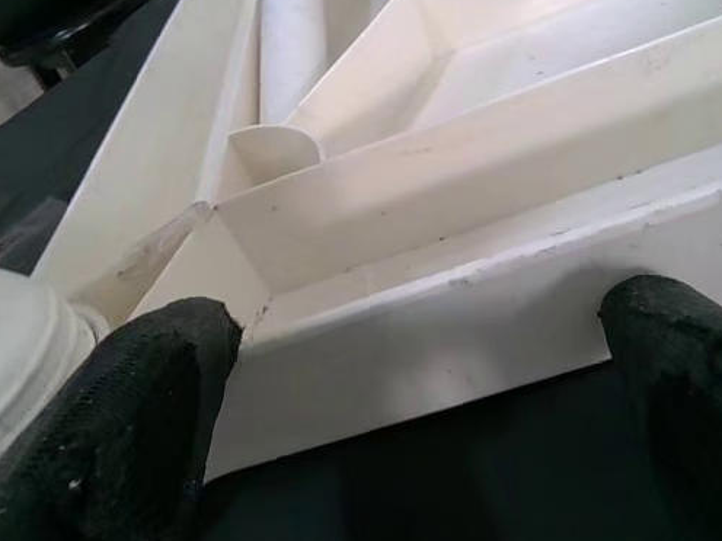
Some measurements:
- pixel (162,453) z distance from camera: 7.5 cm
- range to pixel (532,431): 11.3 cm
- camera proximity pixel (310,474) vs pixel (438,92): pixel (310,474)
